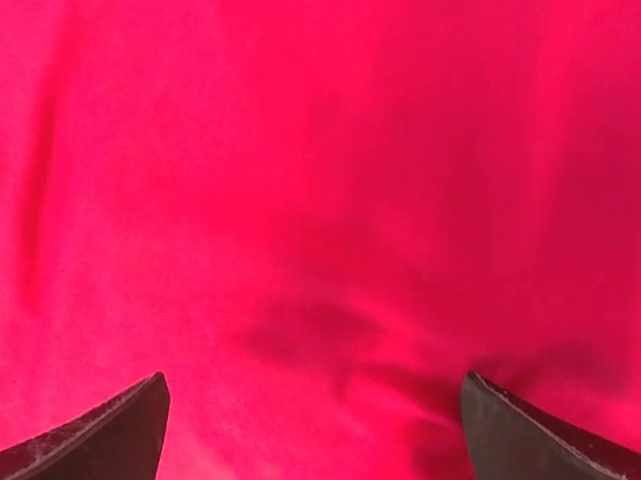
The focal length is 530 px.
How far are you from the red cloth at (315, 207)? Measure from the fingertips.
0.051 metres
